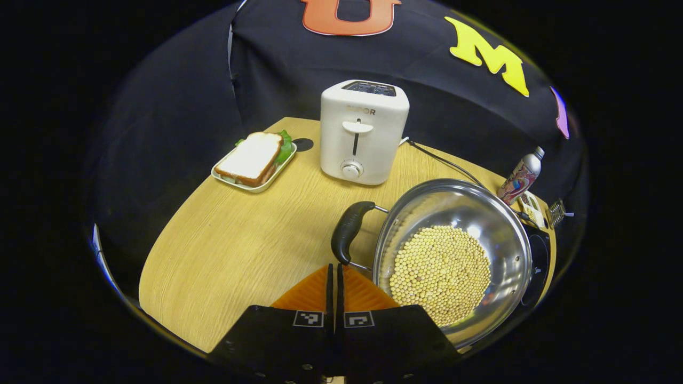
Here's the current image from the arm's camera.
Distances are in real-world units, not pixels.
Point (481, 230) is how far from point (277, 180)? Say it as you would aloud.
Thirty-five centimetres.
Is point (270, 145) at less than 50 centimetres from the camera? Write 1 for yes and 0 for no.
1
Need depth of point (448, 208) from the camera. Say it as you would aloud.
Twenty-one centimetres.
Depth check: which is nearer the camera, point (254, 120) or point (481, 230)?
Point (481, 230).
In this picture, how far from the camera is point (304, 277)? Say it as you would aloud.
Seventeen centimetres.
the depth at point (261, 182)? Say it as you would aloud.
Twenty-four centimetres.
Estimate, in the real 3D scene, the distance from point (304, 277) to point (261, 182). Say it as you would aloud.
Seventeen centimetres.
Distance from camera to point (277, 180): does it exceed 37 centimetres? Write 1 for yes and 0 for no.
0
